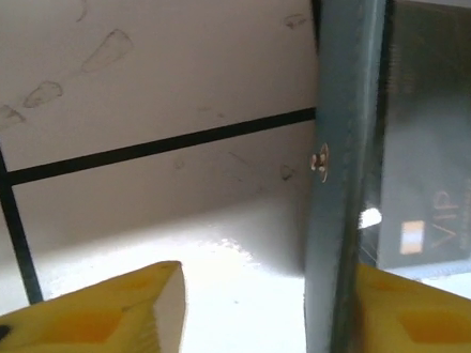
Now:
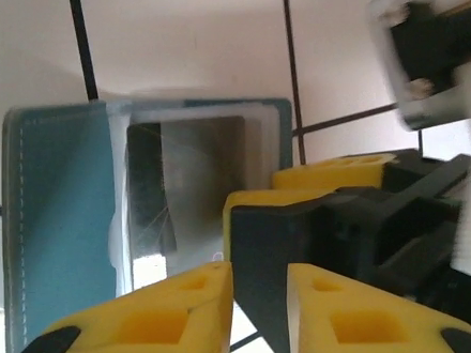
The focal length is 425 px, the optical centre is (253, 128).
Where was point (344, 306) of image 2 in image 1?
on the gripper
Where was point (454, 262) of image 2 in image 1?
out of view
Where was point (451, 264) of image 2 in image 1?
out of view
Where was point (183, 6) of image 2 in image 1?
out of view
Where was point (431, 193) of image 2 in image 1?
out of view
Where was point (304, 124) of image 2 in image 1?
out of view
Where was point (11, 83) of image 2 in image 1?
out of view
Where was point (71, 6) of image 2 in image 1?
out of view
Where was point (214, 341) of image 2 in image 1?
on the gripper
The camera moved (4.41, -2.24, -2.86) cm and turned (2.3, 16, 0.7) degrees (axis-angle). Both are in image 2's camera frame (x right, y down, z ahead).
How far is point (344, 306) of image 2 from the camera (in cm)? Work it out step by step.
In image 1: it moves with the camera, so can't triangulate
Estimated depth ≈ 7.1 cm
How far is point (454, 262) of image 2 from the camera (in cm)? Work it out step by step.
In image 1: out of view, so can't triangulate
Estimated depth ≈ 10.7 cm
